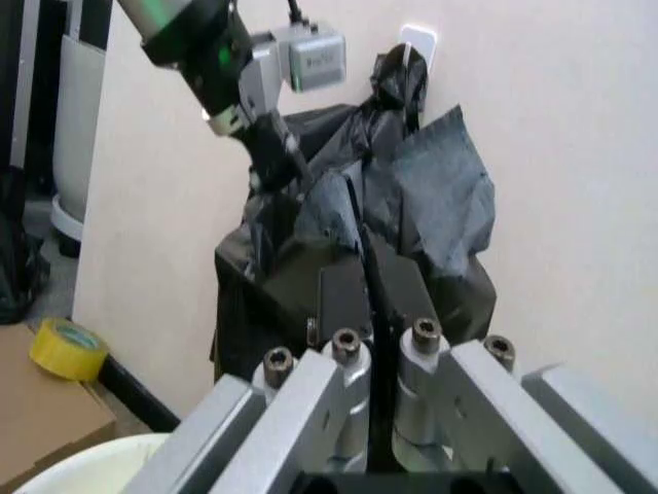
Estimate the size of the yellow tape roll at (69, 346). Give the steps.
Real size ≈ 9.9 cm
Endpoints: (57, 375), (79, 326)
Size in pixels = √((79 - 57)² + (375 - 326)²) = 54 px
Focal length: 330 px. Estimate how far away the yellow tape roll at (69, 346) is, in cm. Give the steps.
Depth = focal length · real size / size in pixels = 330 · 9.9 / 54 = 60.5 cm
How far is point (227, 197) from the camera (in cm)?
57.3
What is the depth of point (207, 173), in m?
0.588
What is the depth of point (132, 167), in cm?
65.9
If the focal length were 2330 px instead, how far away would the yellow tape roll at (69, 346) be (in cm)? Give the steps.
Depth = focal length · real size / size in pixels = 2330 · 9.9 / 54 = 427.2 cm
